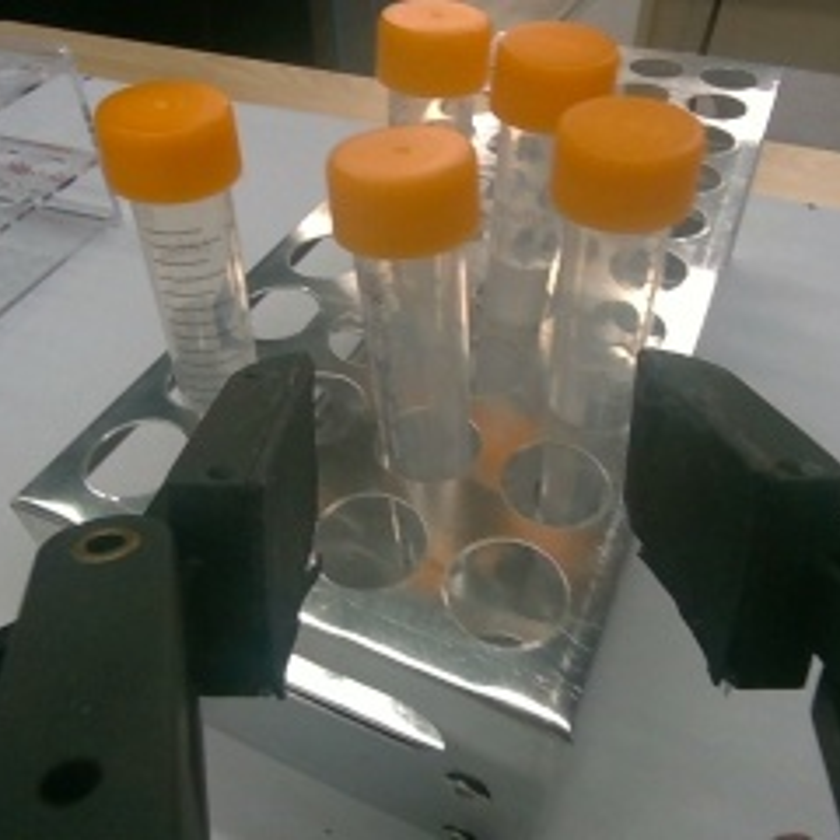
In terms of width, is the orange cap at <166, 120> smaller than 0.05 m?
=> yep
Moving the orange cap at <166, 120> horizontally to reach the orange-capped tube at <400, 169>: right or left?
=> right
